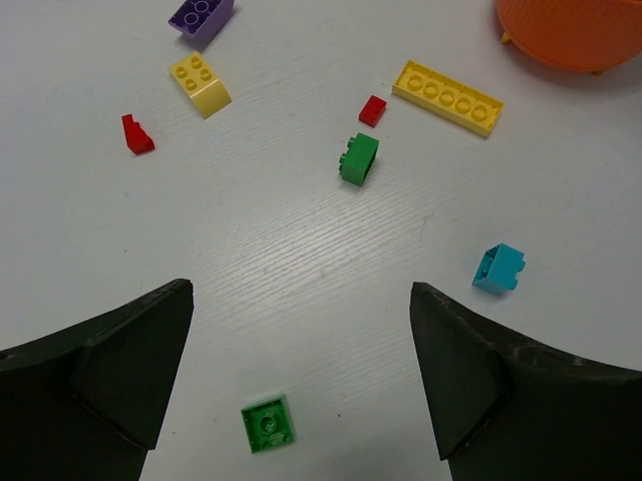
Query: Is the gripper opening of 5.9 cm wide enough to fit around the green brick located at (266, 420)? (Y/N)
Result: Y
Query: Measured against the small teal brick located at (500, 266), does the green brick located at (266, 420) sit left or right in the frame?
Result: Left
Query: For a robot that picked up the small teal brick located at (500, 266), which way would it carry it to reach the tiny red brick located at (371, 114), left or right in the frame?
Result: Left
Query: What vertical direction in the picture is the purple brick located at (199, 19) from the tiny red brick located at (371, 114), up or down?
Result: Up
Query: which way does the small teal brick located at (500, 266) move in the image to get to the green brick located at (266, 420), up or down?
Result: Down
Query: in this photo, which way does the purple brick located at (199, 19) have to slide to end up at the tiny red brick located at (371, 114): right or left?
Result: Right
